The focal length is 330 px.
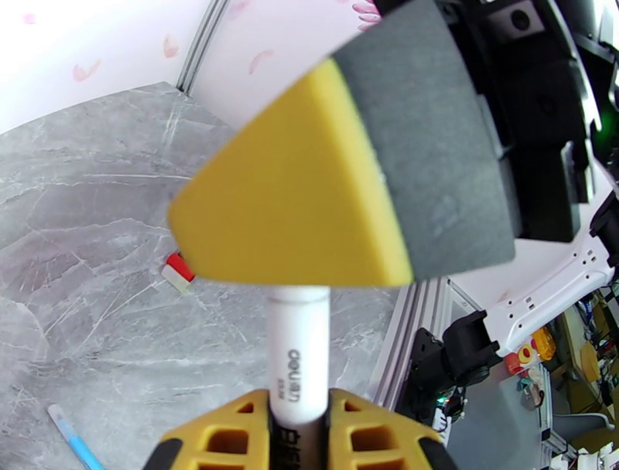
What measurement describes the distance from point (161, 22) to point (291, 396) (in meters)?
0.720

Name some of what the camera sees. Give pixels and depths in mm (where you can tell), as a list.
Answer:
- white-barrelled pen [298,363]: 67 mm
- small red cap [179,270]

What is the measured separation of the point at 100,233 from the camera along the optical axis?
1.137 ft

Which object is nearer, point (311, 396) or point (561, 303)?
point (311, 396)

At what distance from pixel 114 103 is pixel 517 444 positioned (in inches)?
42.21

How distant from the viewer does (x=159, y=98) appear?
60.0 cm

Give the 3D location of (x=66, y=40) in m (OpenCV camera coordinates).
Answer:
(-0.396, -0.341, 0.334)

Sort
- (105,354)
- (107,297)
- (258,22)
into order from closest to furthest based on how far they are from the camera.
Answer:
(105,354), (107,297), (258,22)

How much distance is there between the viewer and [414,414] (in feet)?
1.263

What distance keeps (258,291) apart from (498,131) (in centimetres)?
38.4

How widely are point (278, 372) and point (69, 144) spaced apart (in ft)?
1.739

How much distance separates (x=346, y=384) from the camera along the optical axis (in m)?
0.385

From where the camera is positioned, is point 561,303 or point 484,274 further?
point 484,274

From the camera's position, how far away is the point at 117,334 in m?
0.286

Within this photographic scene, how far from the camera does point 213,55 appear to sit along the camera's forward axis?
654mm

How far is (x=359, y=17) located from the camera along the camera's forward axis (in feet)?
1.688

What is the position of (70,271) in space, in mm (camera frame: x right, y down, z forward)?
(-263, 32, 294)

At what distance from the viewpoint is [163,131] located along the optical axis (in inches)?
21.05
